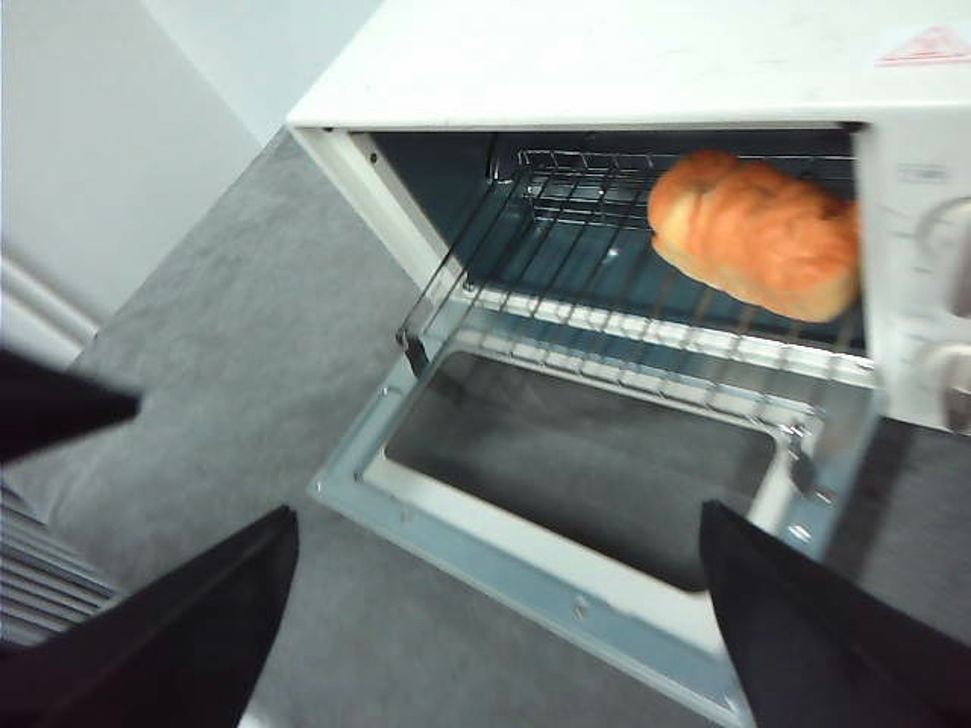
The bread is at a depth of 28.7cm.
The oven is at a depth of 44.5cm.
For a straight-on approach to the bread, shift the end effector 10.9cm to the right and 1.8cm up.
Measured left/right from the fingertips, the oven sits 5.3cm to the right.
